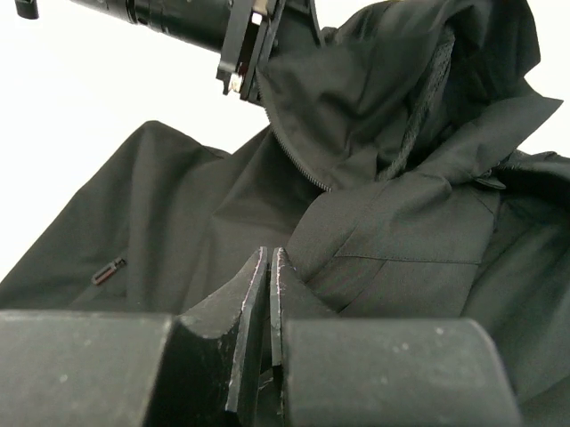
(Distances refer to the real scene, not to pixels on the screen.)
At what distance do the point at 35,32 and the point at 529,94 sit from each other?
2.567 feet

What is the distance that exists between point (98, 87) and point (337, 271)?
46.6 cm

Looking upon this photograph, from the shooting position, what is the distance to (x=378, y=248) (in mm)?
209

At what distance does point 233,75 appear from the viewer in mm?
202

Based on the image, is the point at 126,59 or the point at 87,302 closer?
the point at 87,302

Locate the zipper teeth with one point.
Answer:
[311,180]

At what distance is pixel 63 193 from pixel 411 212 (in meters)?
0.374

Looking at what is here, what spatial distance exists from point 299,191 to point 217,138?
0.158m

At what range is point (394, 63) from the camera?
0.715ft

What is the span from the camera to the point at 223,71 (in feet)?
0.660

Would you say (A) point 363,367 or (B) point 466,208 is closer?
(A) point 363,367

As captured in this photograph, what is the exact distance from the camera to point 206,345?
4.2cm

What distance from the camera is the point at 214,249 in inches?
10.05

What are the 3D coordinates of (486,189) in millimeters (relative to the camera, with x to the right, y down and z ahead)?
(145, -21, 249)

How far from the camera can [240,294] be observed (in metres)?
0.094

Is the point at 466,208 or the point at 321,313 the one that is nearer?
the point at 321,313

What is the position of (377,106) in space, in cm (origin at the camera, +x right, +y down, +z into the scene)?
(6.3, -7.7, 23.8)

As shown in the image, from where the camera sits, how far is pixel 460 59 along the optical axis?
0.765ft
